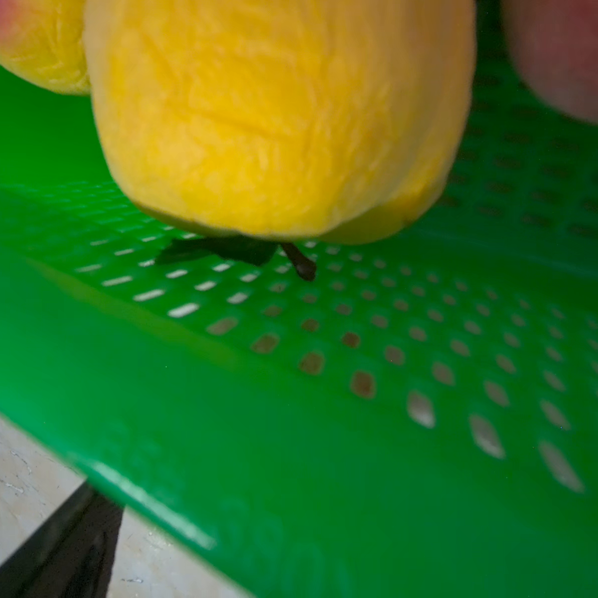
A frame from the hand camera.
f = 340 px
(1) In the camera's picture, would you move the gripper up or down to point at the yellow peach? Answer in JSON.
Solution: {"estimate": "up"}
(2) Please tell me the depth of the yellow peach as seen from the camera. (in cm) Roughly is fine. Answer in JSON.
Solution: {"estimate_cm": 5}
